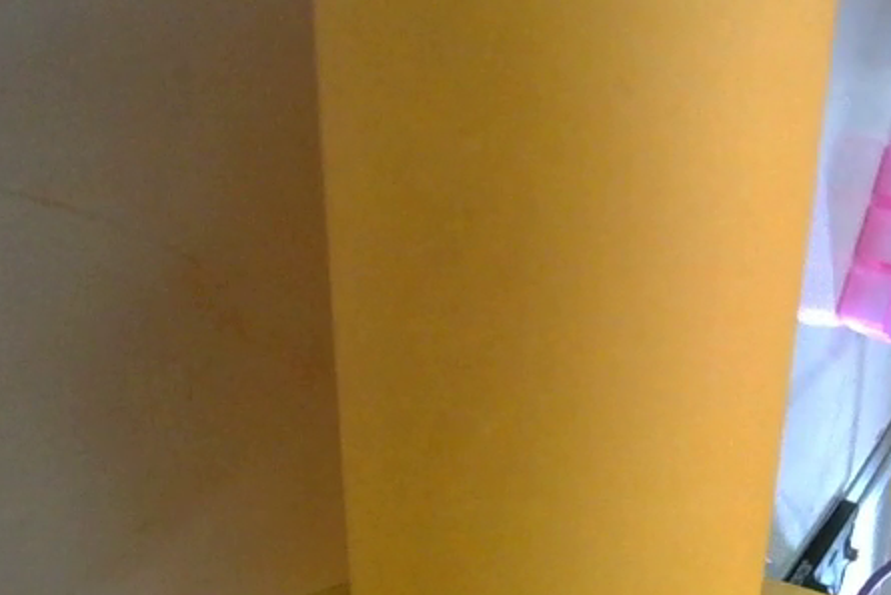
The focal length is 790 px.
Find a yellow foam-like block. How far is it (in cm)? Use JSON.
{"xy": [577, 39], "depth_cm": 4.6}
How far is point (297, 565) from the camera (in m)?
0.124
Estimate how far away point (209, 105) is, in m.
0.093
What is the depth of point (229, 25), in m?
0.092
